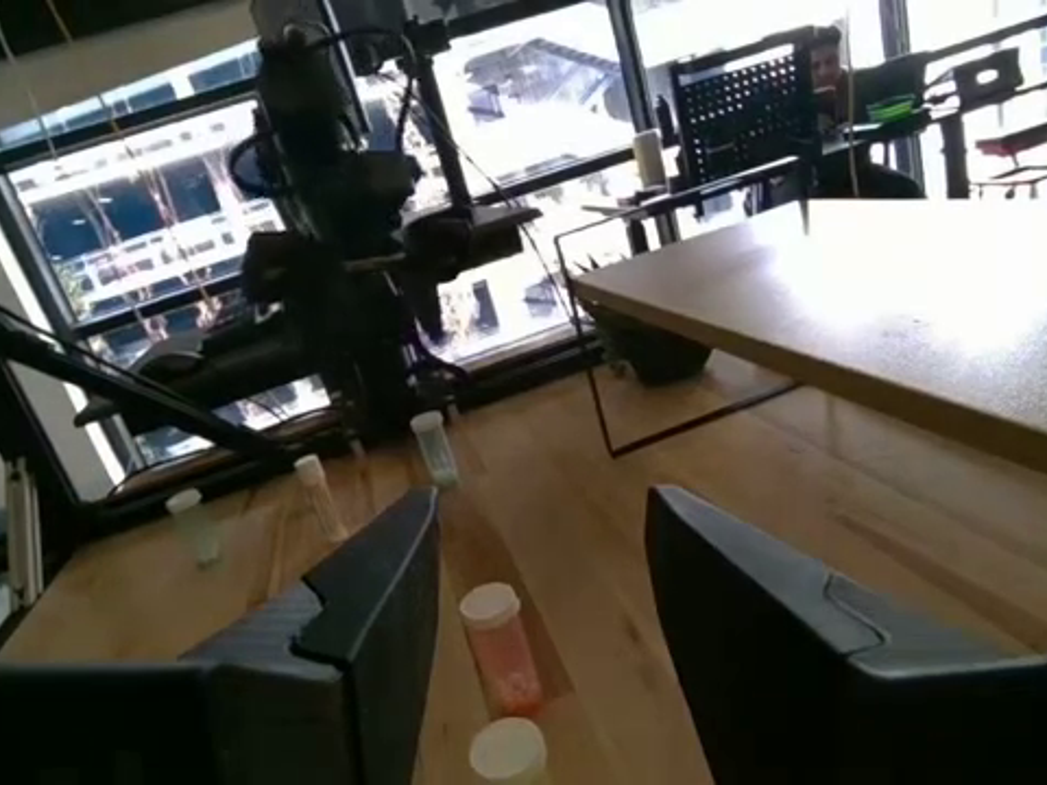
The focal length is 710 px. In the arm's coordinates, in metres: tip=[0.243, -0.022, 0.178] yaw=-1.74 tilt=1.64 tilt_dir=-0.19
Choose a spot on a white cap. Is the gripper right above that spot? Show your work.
White cap: at (509, 742)
Going straight down, the gripper lands: below the image
Offset right in the image ~ -0.040 m
Offset up in the image ~ 0.100 m
Image right, in the arm's axes = (cos(yaw), sin(yaw)) = (cos(-1.74), sin(-1.74)) = (-0.168, -0.986)
Image up, in the arm's axes = (-sin(yaw), cos(yaw)) = (0.986, -0.168)
Move = offset right * image right + offset up * image up = -0.040 * (-0.168, -0.986) + 0.100 * (0.986, -0.168) = (0.105, 0.023) m
Target = tip + move = (0.243, -0.022) + (0.105, 0.023) = (0.348, 0.001) m
Distance to move = sqrt(0.105**2 + 0.023**2) = 0.107 m
Lined up (within 0.02 m)? 0.107 >= 0.02, so no
